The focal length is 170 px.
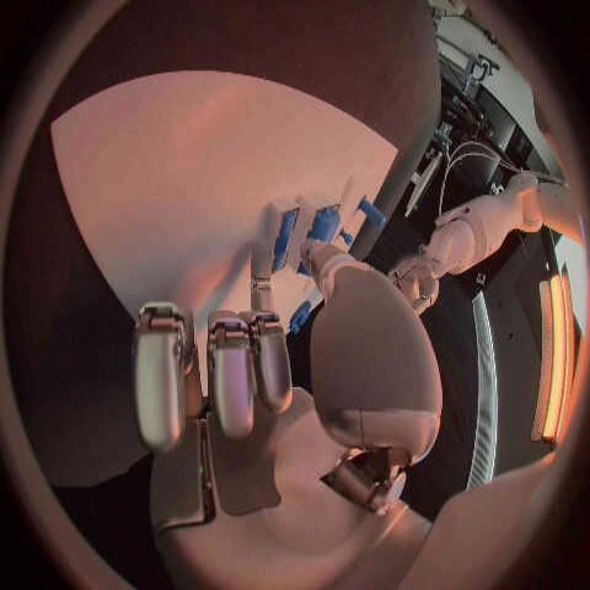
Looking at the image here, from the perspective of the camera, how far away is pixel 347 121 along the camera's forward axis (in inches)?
4.47

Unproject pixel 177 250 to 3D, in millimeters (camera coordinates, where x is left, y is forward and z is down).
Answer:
(69, 86, -21)

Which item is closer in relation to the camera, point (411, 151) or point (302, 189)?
point (302, 189)

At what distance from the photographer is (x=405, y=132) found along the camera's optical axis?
0.209 meters

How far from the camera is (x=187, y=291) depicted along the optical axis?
110mm

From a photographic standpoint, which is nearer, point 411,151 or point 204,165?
point 204,165

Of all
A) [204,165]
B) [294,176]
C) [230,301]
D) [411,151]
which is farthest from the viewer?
[411,151]

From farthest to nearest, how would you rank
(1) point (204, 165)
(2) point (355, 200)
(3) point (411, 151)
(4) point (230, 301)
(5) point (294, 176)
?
1. (3) point (411, 151)
2. (2) point (355, 200)
3. (4) point (230, 301)
4. (5) point (294, 176)
5. (1) point (204, 165)

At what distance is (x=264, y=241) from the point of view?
144 mm

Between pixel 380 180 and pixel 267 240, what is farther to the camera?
pixel 380 180

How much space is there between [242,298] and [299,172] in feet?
0.367

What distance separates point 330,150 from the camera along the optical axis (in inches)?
4.92

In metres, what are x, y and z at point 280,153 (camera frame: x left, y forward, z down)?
(0.007, 0.097, -0.076)

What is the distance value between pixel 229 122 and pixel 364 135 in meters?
0.154

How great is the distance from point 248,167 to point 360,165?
156mm

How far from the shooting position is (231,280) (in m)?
0.142

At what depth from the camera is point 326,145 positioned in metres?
0.118

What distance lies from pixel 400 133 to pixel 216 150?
1.017ft

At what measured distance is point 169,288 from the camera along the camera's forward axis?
3.76 inches

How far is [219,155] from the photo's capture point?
0.235 ft

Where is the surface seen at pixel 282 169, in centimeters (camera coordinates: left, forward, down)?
(0.6, 10.6, -7.1)

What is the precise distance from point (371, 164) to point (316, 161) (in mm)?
127

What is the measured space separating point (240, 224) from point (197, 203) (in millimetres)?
36
